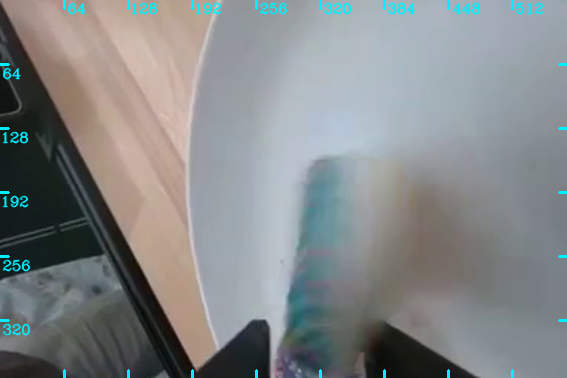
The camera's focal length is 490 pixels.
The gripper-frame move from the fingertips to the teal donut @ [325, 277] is 0.2 centimeters left, 2.0 centimeters up and 1.1 centimeters back.
